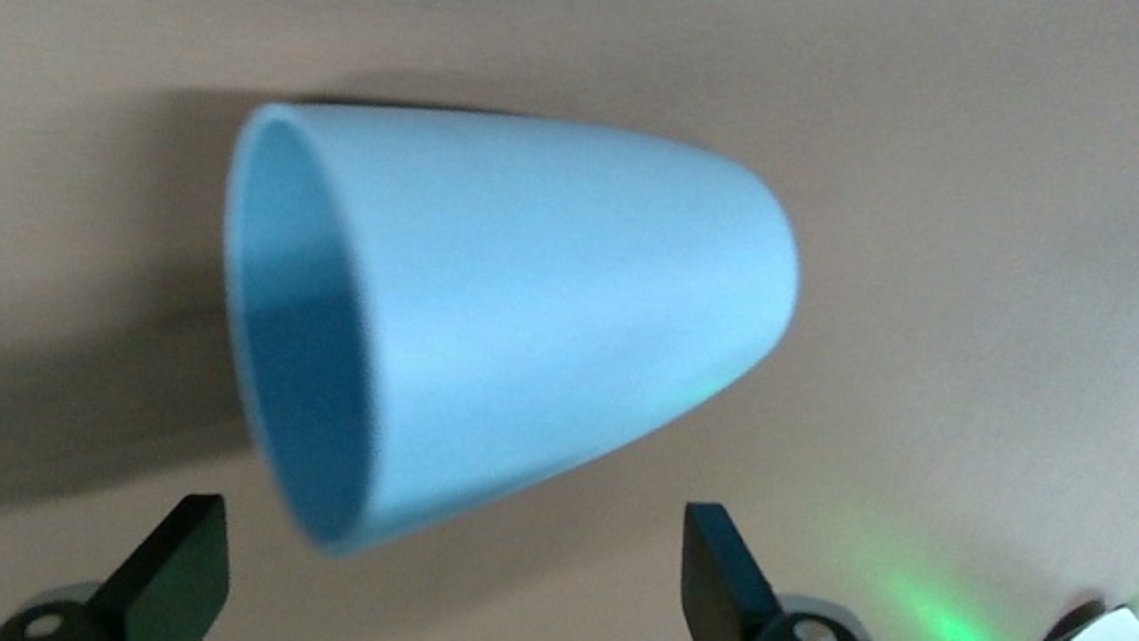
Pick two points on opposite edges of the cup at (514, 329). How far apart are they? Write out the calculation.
Physical size ≈ 11.0 cm
Edges: (231, 329), (785, 329)
Apparent size = 785 - 231 = 554 px
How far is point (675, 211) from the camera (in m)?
0.135
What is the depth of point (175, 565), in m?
0.129
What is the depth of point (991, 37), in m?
0.236
